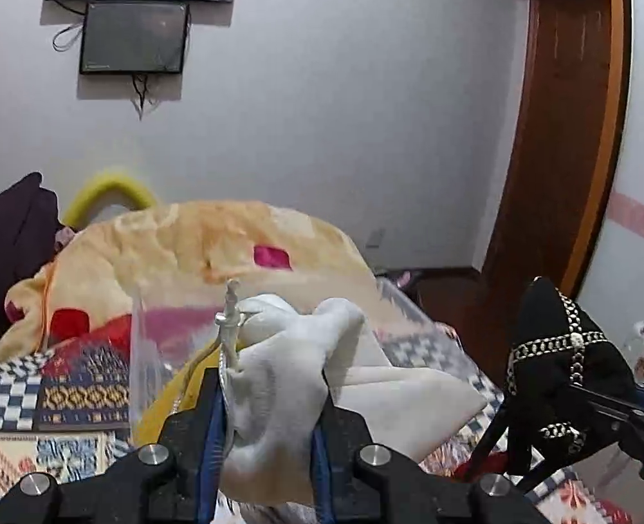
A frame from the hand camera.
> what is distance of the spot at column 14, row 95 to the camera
108.0 cm
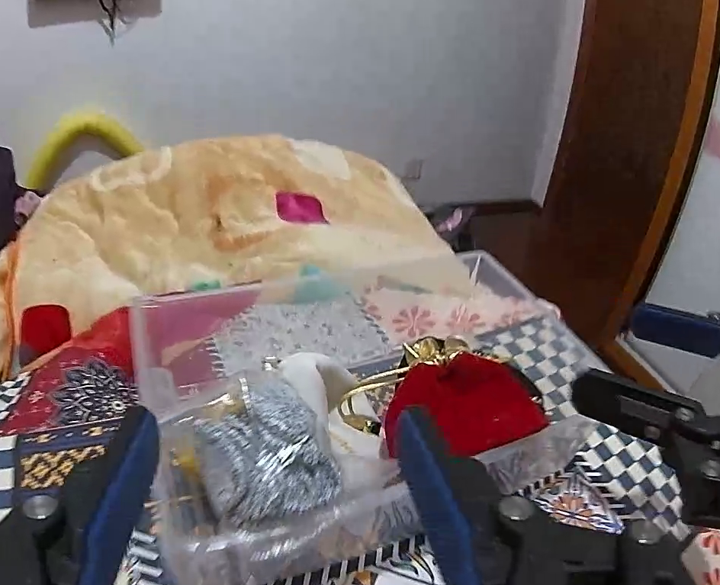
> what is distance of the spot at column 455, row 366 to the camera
25.0 cm
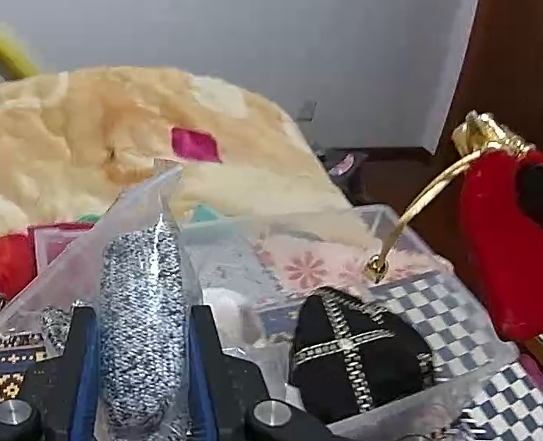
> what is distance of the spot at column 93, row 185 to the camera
66.0 cm
